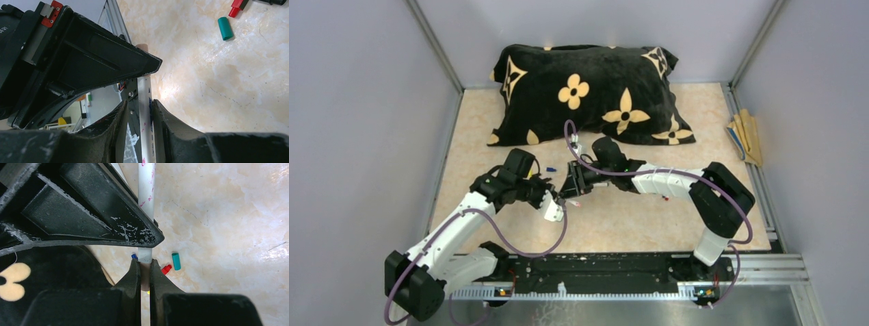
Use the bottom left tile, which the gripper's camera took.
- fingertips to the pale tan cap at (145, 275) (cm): 1.9
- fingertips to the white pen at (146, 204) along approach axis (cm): 1.3
